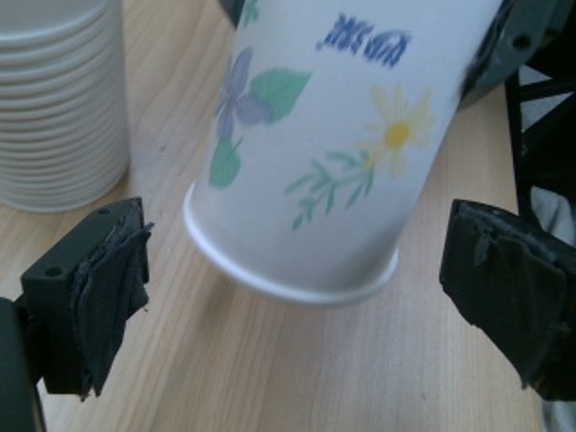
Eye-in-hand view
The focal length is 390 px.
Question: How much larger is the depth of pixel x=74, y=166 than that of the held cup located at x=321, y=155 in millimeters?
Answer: 67 millimeters.

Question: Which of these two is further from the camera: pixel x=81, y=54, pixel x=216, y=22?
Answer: Pixel x=216, y=22.

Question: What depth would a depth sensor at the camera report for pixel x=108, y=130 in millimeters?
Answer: 157 millimeters.

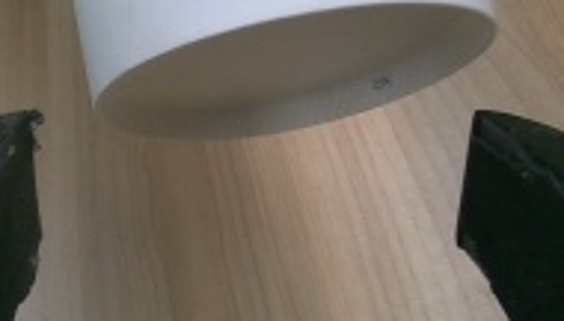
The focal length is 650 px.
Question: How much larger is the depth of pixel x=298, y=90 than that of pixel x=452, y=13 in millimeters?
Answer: 21 millimeters.

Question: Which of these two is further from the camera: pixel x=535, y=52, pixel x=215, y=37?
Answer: Pixel x=535, y=52.

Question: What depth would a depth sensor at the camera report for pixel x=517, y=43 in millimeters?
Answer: 242 millimeters.

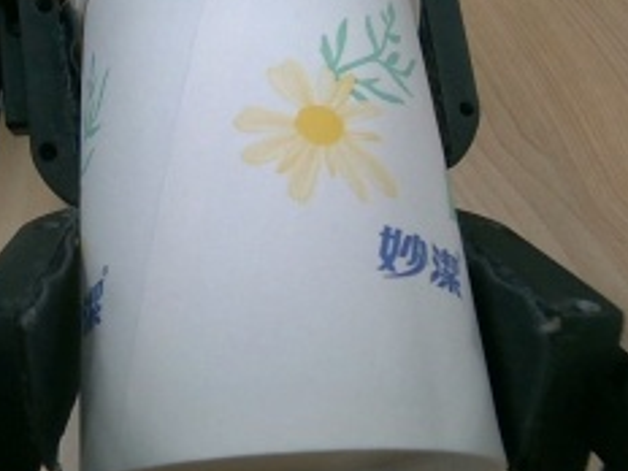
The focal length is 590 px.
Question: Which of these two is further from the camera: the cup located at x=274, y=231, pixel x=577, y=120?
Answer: Pixel x=577, y=120.

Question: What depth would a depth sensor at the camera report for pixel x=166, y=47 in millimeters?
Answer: 72 millimeters.

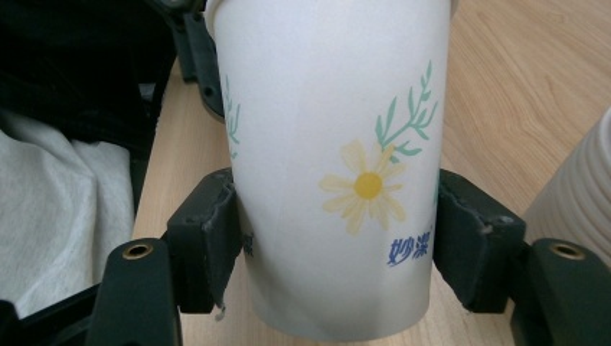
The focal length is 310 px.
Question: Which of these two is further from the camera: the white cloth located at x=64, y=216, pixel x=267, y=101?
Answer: The white cloth located at x=64, y=216.

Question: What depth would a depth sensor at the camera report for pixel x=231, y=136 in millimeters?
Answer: 78 millimeters.

